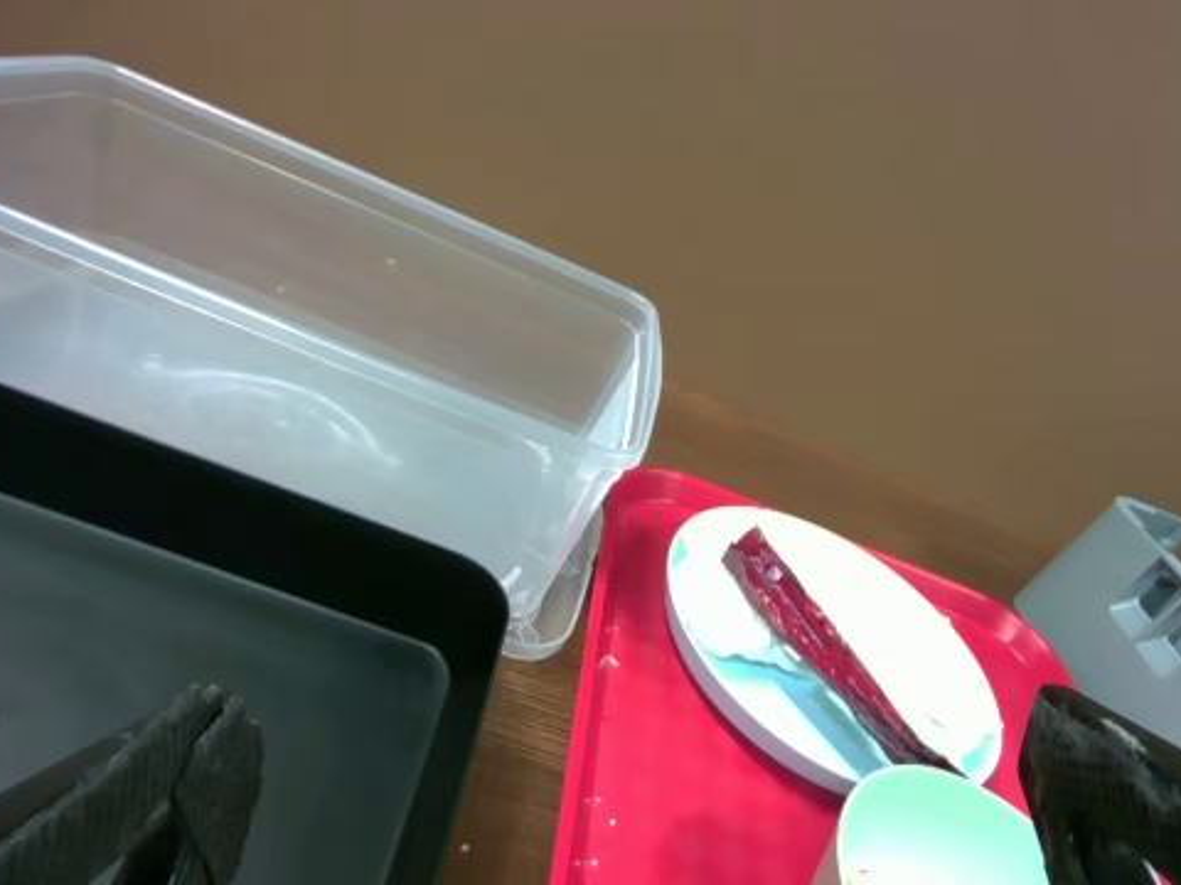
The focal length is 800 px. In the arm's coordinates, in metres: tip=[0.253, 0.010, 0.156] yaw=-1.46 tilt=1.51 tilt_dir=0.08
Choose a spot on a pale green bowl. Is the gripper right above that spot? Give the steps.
Pale green bowl: at (931, 832)
Spot straight below the gripper: below the image
Error right in the image ≈ 0.186 m
Error up in the image ≈ 0.125 m
Image right, in the arm's axes = (cos(yaw), sin(yaw)) = (cos(-1.46), sin(-1.46)) = (0.111, -0.994)
Image up, in the arm's axes = (-sin(yaw), cos(yaw)) = (0.994, 0.111)
Move = error right × image right + error up × image up = 0.186 × (0.111, -0.994) + 0.125 × (0.994, 0.111) = (0.145, -0.171) m
New position = tip + move = (0.253, 0.010) + (0.145, -0.171) = (0.398, -0.161) m
Length of the move = √(0.145² + (-0.171)²) = 0.224 m
Lined up (within 0.02 m)? 0.224 ≥ 0.02, so no
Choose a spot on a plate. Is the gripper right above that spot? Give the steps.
Plate: at (768, 692)
Spot straight below the gripper: below the image
Error right in the image ≈ 0.130 m
Error up in the image ≈ 0.186 m
Image right, in the arm's axes = (cos(yaw), sin(yaw)) = (cos(-1.46), sin(-1.46)) = (0.111, -0.994)
Image up, in the arm's axes = (-sin(yaw), cos(yaw)) = (0.994, 0.111)
Move = error right × image right + error up × image up = 0.130 × (0.111, -0.994) + 0.186 × (0.994, 0.111) = (0.199, -0.109) m
New position = tip + move = (0.253, 0.010) + (0.199, -0.109) = (0.452, -0.099) m
Length of the move = √(0.199² + (-0.109)²) = 0.227 m
Lined up (within 0.02 m)? 0.227 ≥ 0.02, so no
